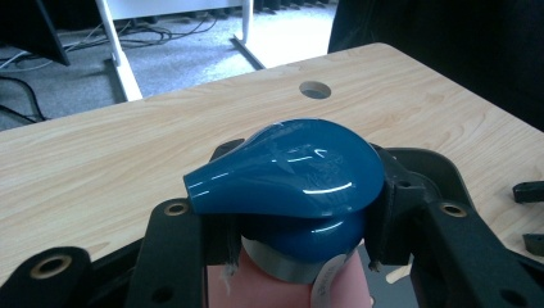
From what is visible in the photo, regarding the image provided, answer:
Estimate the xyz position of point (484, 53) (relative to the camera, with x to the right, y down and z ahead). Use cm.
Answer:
(83.3, -39.2, 107.4)

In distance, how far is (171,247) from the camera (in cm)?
6.0

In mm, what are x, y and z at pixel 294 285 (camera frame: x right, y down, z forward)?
(8, 44, 93)

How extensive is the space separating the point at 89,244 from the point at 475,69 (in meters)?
1.380

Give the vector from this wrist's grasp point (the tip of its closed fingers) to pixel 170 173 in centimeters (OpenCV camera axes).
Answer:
(-11.8, 1.5, 18.4)

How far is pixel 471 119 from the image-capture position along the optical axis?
16.31 inches

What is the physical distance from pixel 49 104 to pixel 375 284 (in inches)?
60.22

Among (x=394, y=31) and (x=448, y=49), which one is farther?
(x=394, y=31)

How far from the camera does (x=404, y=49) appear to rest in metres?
1.342

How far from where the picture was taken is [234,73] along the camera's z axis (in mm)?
1521

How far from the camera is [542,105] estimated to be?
963 millimetres

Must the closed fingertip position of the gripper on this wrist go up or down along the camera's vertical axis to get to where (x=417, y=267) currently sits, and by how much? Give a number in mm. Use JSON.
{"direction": "down", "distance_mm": 24}

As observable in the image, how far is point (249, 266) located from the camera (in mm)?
96

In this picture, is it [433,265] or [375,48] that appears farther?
[375,48]

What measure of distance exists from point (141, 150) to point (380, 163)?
29.5 centimetres

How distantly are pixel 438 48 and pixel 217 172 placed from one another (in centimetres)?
144.1

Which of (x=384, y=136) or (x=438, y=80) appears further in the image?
(x=438, y=80)

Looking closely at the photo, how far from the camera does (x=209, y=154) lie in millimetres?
320

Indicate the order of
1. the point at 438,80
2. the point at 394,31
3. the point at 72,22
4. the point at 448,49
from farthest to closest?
the point at 72,22 > the point at 394,31 > the point at 448,49 > the point at 438,80

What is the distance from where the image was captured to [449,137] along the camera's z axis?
0.380 meters

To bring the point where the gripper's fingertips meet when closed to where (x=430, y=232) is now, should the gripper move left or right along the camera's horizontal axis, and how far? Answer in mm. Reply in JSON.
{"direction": "right", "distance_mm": 28}

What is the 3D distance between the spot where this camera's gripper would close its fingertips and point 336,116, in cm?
29.6

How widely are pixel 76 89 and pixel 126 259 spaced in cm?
160.3

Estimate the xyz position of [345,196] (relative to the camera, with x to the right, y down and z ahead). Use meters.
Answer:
(0.020, 0.011, 0.074)

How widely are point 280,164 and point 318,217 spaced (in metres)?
0.017

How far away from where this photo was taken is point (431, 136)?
0.378m

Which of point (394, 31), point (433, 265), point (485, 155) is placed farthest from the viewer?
point (394, 31)
